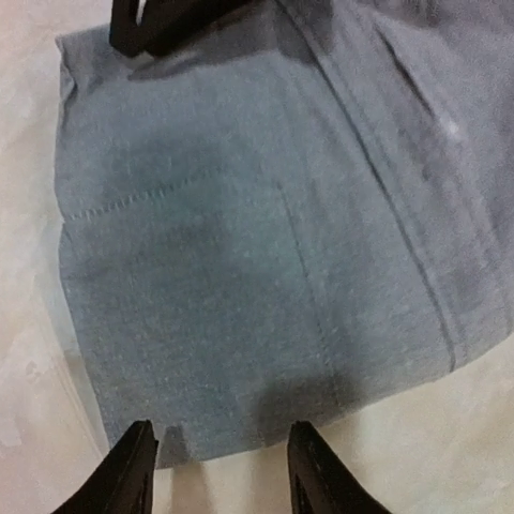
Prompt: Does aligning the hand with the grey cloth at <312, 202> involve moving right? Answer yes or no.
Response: Yes

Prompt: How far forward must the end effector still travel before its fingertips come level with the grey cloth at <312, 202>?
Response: 5.5 centimetres

